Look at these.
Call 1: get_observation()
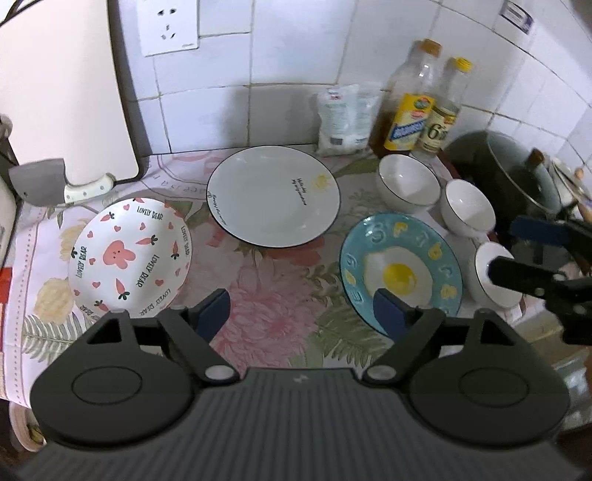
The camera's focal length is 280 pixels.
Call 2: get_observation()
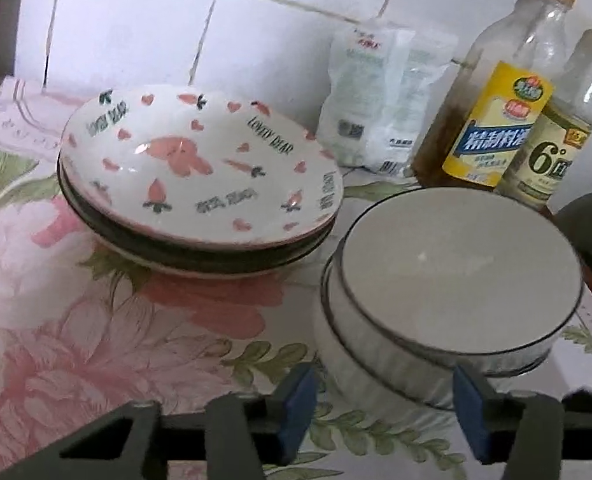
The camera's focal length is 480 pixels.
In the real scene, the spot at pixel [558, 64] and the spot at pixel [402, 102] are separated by 16.3 centimeters, point to point.
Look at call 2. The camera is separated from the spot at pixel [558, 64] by 39.1 centimeters.
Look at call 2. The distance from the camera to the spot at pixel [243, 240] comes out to 24.4 centimeters.
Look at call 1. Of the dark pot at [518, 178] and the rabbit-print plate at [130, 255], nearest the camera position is the rabbit-print plate.
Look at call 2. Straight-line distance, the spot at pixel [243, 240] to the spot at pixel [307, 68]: 24.6 centimeters.
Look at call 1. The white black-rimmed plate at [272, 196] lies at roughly 42.0 centimeters from the camera.
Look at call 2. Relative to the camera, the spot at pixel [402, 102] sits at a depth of 42.0 centimeters.
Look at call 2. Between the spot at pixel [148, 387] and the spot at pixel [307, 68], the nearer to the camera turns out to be the spot at pixel [148, 387].
